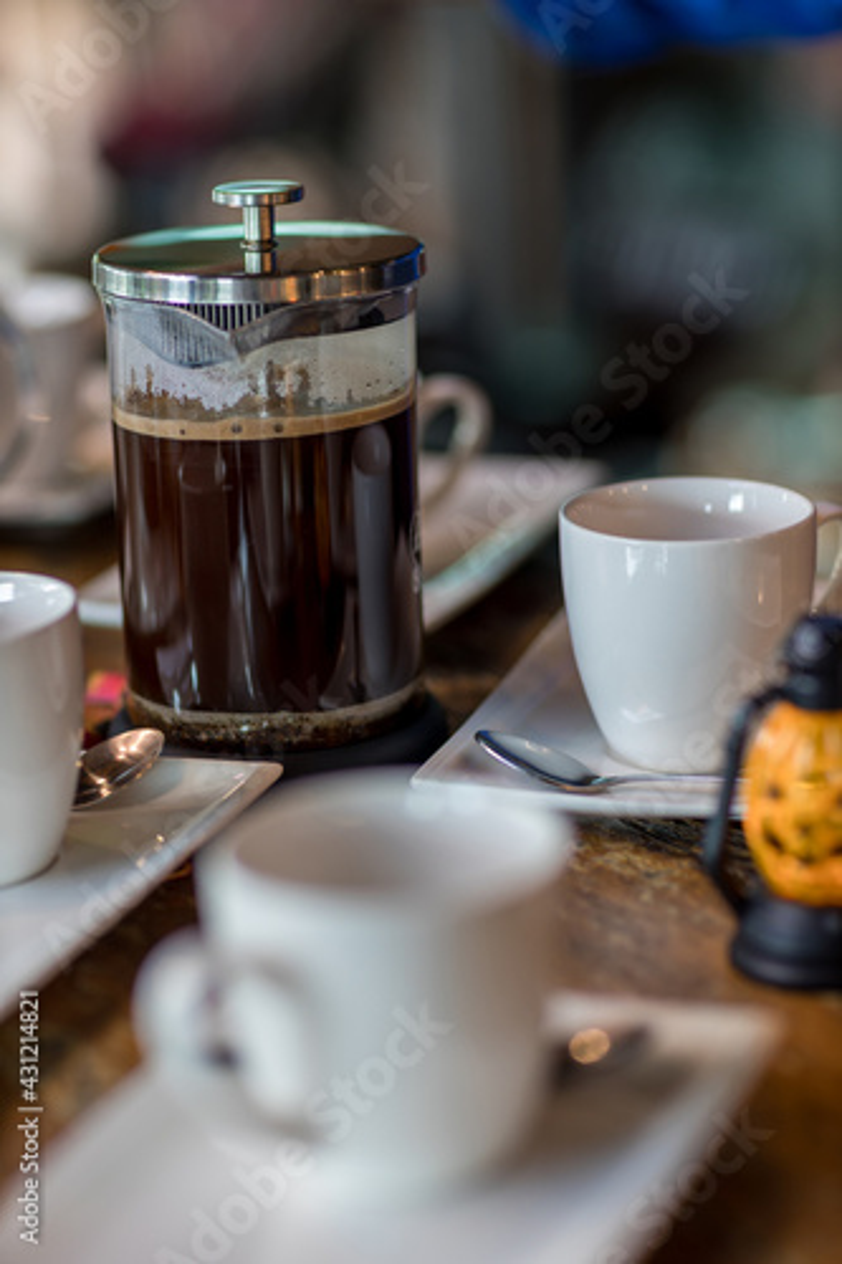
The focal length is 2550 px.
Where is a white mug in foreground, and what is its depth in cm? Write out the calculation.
Location: (370, 979)
Edges: (279, 1141), (466, 792)
Size in pixels = √((466 - 279)² + (1141 - 792)²) = 396 px
True size ≈ 9.2 cm
Depth = focal length · true size / size in pixels = 2550 · 9.2 / 396 = 59.2 cm
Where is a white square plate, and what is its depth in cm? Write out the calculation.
Location: (562, 726)
Edges: (481, 706), (737, 812)
Size in pixels = √((737 - 481)² + (812 - 706)²) = 277 px
True size ≈ 9.2 cm
Depth = focal length · true size / size in pixels = 2550 · 9.2 / 277 = 84.7 cm
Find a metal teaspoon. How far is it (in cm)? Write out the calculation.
Location: (567, 764)
Edges: (474, 736), (716, 784)
Size in pixels = √((716 - 474)² + (784 - 736)²) = 247 px
True size ≈ 7.7 cm
Depth = focal length · true size / size in pixels = 2550 · 7.7 / 247 = 79.5 cm
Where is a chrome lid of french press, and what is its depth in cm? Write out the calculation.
Location: (259, 256)
Edges: (94, 264), (423, 251)
Size in pixels = √((423 - 94)² + (264 - 251)²) = 329 px
True size ≈ 10.1 cm
Depth = focal length · true size / size in pixels = 2550 · 10.1 / 329 = 78.3 cm
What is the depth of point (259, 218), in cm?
78.1
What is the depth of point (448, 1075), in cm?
59.1
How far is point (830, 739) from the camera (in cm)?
69.7
